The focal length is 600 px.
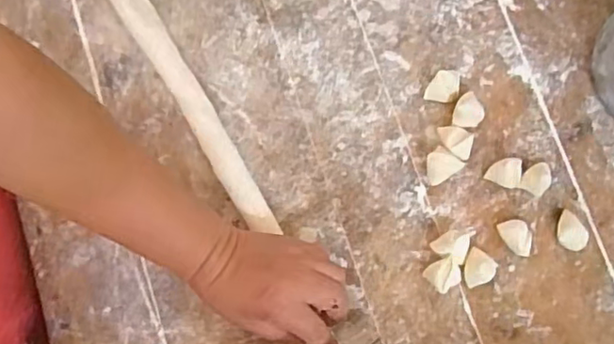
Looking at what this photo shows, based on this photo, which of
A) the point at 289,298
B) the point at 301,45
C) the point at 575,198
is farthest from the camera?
the point at 301,45

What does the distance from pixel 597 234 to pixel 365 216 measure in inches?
8.22

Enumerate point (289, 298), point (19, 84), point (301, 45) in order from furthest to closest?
point (301, 45), point (289, 298), point (19, 84)

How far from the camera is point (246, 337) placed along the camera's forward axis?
51.8 centimetres

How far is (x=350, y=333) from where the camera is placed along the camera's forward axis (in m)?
0.510

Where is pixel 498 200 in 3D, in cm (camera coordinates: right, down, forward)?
(17.2, 2.6, 52.1)

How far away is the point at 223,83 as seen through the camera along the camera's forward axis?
1.867ft

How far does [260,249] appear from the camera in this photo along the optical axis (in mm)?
473

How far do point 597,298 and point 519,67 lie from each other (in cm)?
22.4

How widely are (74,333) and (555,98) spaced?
0.479 m

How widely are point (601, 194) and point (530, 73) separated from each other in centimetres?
13.0

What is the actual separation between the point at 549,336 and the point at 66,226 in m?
0.435

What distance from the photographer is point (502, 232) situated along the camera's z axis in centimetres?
50.3

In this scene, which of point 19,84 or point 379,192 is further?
point 379,192

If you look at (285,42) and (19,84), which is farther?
(285,42)

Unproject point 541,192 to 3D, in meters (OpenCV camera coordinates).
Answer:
(0.207, 0.018, 0.506)

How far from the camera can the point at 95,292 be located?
1.752 ft

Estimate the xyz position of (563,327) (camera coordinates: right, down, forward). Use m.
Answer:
(0.224, 0.136, 0.496)

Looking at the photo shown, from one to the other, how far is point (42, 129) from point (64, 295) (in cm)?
23.4

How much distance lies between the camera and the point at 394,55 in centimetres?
56.3

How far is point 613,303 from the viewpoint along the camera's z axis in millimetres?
493

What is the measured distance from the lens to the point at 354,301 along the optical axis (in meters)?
0.515
